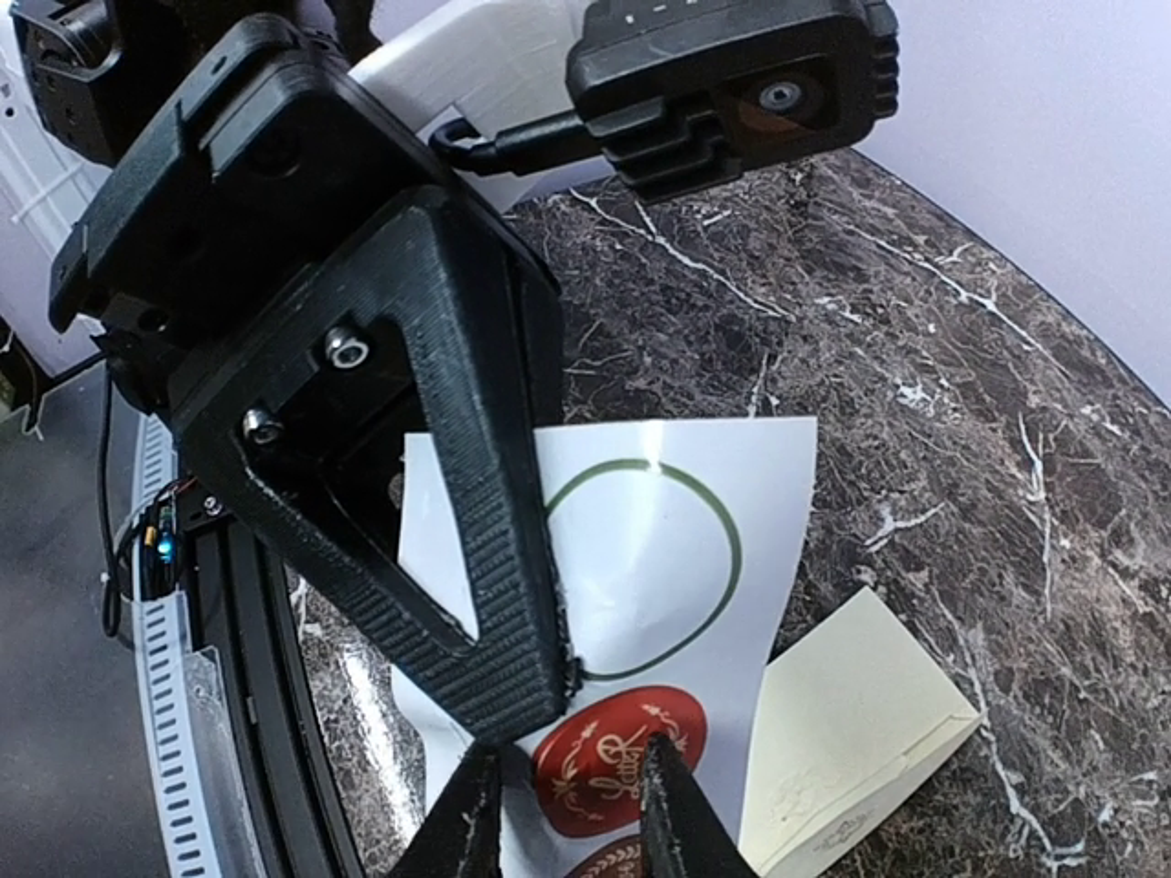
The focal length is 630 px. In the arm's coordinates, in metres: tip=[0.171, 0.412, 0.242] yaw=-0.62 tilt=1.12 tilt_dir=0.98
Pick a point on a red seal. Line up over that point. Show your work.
Red seal: at (591, 758)
Going straight down, the gripper lands at: (570, 758)
Error right in the image: about 0.004 m
Error up in the image: about -0.002 m
Image right, in the arm's axes = (cos(yaw), sin(yaw)) = (cos(-0.62), sin(-0.62)) = (0.814, -0.581)
Image up, in the arm's axes = (-sin(yaw), cos(yaw)) = (0.581, 0.814)
Move = error right * image right + error up * image up = 0.004 * (0.814, -0.581) + (-0.002) * (0.581, 0.814) = (0.002, -0.004) m
New position = tip + move = (0.171, 0.412) + (0.002, -0.004) = (0.173, 0.408) m
Length of the move = sqrt(0.002^2 + (-0.004)^2) = 0.004 m
Lined up before moving (within 0.02 m)? 0.004 < 0.02, so yes
